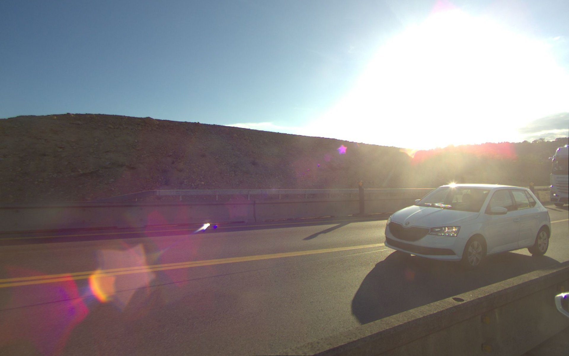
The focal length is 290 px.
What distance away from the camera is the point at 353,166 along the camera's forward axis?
2307 cm

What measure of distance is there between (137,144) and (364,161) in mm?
17254

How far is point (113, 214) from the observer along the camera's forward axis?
8830 millimetres

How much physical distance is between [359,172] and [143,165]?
48.7 ft

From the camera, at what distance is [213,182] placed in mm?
15126

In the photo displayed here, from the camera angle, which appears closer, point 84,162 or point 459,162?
point 84,162

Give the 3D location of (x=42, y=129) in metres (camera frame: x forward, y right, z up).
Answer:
(14.34, -11.99, 2.37)

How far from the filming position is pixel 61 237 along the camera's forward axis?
7.16m

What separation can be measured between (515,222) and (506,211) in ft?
0.92

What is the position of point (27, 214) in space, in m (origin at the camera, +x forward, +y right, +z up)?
(7.91, -7.02, -0.91)

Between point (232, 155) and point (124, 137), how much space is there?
19.7 ft

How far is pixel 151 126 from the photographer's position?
58.8ft

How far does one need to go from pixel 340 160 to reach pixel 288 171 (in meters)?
6.32

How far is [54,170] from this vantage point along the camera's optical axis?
491 inches

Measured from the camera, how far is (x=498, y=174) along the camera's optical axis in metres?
35.6

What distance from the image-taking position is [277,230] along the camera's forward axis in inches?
338

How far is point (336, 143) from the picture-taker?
26272 mm

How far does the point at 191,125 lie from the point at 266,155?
18.0ft

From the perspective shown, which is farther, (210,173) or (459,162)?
(459,162)

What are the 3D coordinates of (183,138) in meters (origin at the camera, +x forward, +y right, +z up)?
(17.86, -6.31, 2.48)

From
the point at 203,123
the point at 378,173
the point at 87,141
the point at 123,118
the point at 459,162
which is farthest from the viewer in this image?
the point at 459,162

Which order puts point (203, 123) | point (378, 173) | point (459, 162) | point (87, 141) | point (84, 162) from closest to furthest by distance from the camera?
1. point (84, 162)
2. point (87, 141)
3. point (203, 123)
4. point (378, 173)
5. point (459, 162)

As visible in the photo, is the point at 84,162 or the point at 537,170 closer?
the point at 84,162
